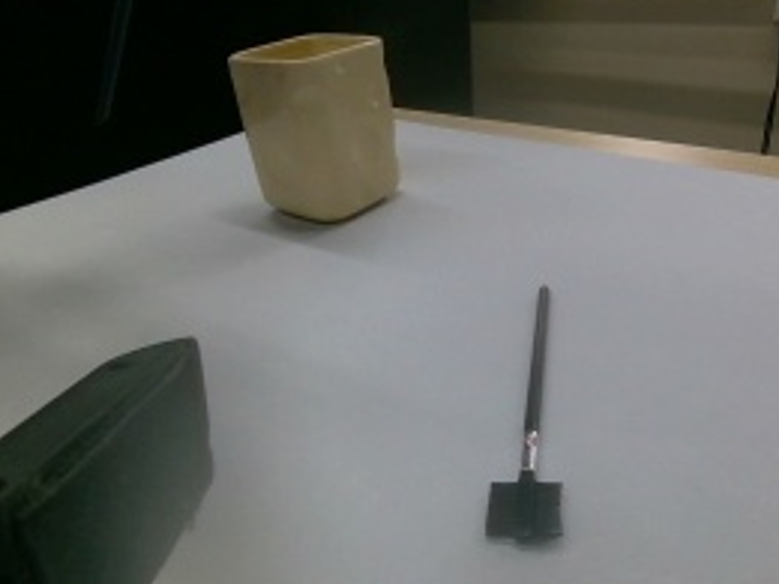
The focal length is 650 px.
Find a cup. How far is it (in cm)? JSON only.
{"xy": [313, 82], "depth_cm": 39.5}
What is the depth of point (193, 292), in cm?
38.5
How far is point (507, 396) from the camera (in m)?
0.276
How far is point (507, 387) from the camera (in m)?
0.281
